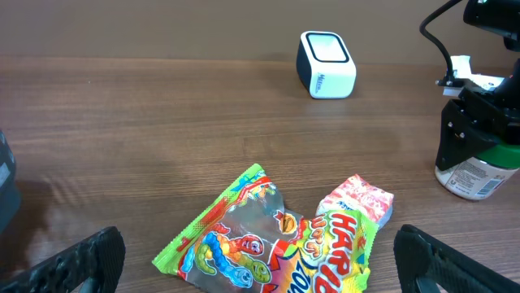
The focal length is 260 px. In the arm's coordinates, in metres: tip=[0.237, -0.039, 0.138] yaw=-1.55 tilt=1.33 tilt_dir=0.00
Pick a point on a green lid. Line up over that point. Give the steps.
Green lid: at (500, 155)
Where the gripper would land: below the picture
Error right in the picture ≈ 0.266 m
Error up in the picture ≈ 0.159 m
Picture right, in the arm's axes = (cos(yaw), sin(yaw)) = (cos(-1.55), sin(-1.55)) = (0.021, -1.000)
Picture up, in the arm's axes = (-sin(yaw), cos(yaw)) = (1.000, 0.021)
Move = error right * picture right + error up * picture up = 0.266 * (0.021, -1.000) + 0.159 * (1.000, 0.021) = (0.165, -0.263) m
New position = tip + move = (0.237, -0.039) + (0.165, -0.263) = (0.402, -0.302) m
Length of the move = sqrt(0.165^2 + (-0.263)^2) = 0.310 m
Lined up to begin with (within 0.02 m)? 0.310 >= 0.02, so no
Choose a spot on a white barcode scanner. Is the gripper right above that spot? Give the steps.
White barcode scanner: at (326, 67)
Where the gripper would land: below the picture
Error right in the picture ≈ 0.123 m
Error up in the picture ≈ 0.398 m
Picture right, in the arm's axes = (cos(yaw), sin(yaw)) = (cos(-1.55), sin(-1.55)) = (0.021, -1.000)
Picture up, in the arm's axes = (-sin(yaw), cos(yaw)) = (1.000, 0.021)
Move = error right * picture right + error up * picture up = 0.123 * (0.021, -1.000) + 0.398 * (1.000, 0.021) = (0.401, -0.115) m
New position = tip + move = (0.237, -0.039) + (0.401, -0.115) = (0.638, -0.154) m
Length of the move = sqrt(0.401^2 + (-0.115)^2) = 0.417 m
Lined up (within 0.02 m)? 0.417 >= 0.02, so no
